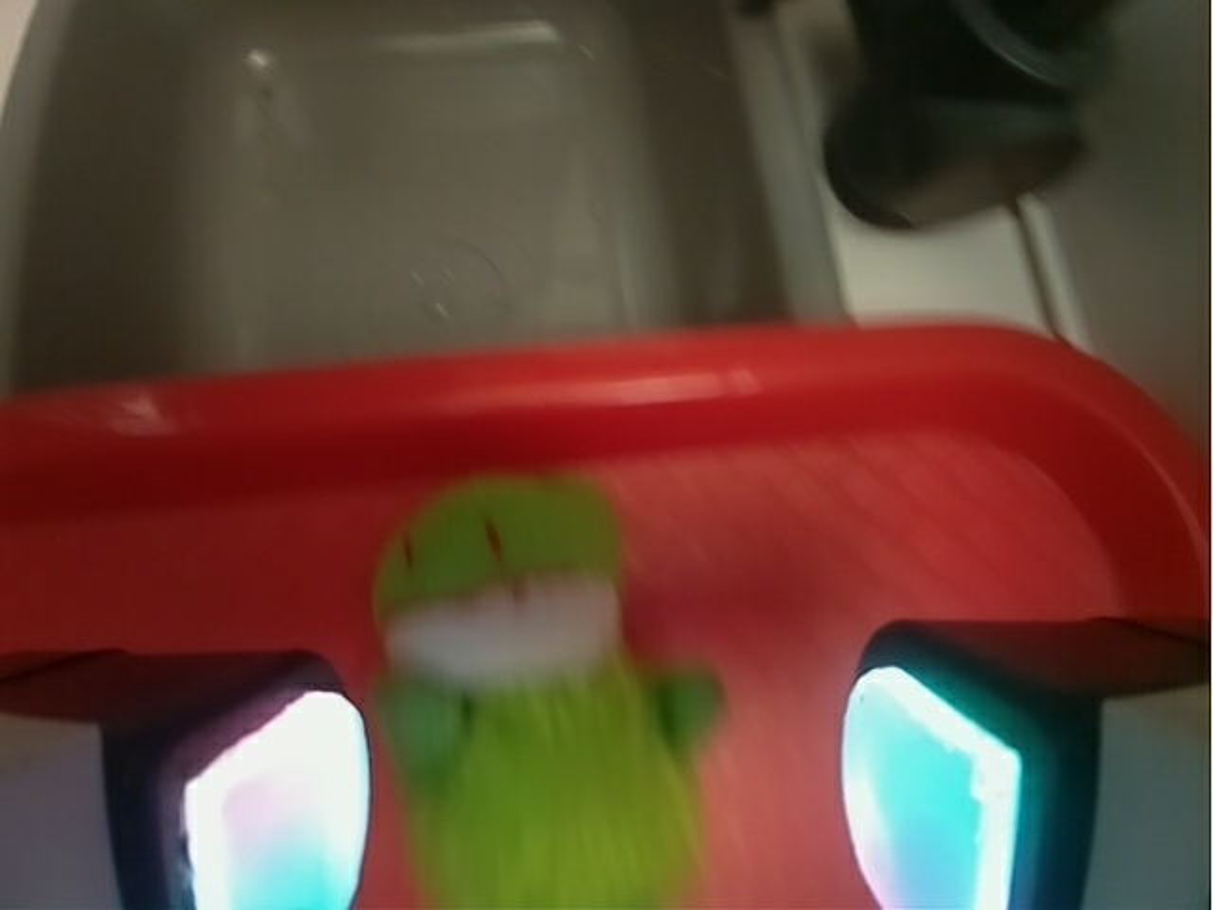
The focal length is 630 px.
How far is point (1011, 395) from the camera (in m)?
0.112
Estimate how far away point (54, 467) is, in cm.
9.6
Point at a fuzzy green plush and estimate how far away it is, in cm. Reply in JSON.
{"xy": [522, 704], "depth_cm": 7.6}
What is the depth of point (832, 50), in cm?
13.5
